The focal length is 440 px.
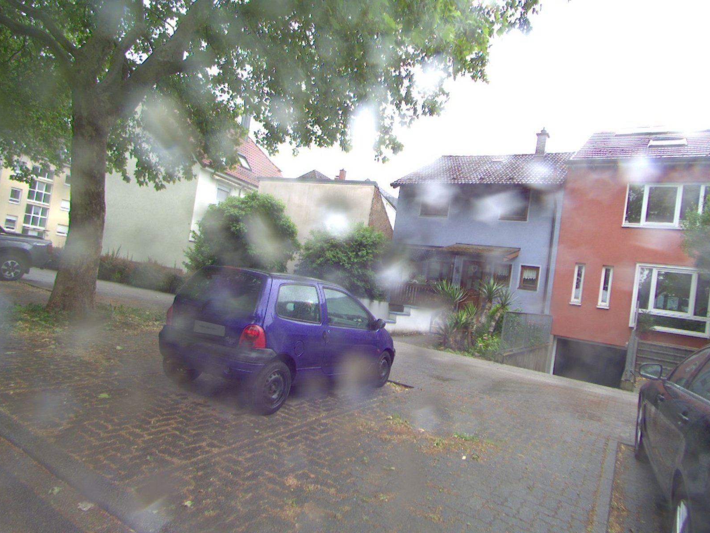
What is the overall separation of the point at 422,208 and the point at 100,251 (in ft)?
43.6

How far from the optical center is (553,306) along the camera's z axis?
15560 mm

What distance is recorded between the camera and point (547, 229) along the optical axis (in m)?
16.0

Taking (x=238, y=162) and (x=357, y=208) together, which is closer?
(x=238, y=162)

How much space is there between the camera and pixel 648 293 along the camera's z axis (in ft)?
45.5

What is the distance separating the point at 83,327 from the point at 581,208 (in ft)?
50.0

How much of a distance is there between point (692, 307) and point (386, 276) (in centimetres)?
1081

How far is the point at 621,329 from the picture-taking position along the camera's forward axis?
14233 mm

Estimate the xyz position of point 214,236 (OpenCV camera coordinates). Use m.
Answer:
(-6.16, -1.27, 19.63)

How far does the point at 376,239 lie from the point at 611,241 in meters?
8.78

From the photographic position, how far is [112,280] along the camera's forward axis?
19194mm

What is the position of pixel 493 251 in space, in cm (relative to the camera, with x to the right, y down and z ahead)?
(508, -52, 1577)

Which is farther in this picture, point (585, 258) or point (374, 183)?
point (374, 183)

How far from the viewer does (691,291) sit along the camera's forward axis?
13.1 metres

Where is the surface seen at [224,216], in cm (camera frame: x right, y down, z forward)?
(-524, -193, 1809)

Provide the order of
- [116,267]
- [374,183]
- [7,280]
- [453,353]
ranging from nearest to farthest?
[453,353] → [7,280] → [116,267] → [374,183]

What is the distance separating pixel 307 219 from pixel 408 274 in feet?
20.6

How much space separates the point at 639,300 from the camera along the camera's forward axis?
45.9ft

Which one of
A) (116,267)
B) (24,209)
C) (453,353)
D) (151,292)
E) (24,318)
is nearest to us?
(24,318)

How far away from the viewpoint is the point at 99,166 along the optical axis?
8.21 meters

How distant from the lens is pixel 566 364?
15.4 metres

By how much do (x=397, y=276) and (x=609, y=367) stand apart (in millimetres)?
9066

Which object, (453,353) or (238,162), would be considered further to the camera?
(238,162)
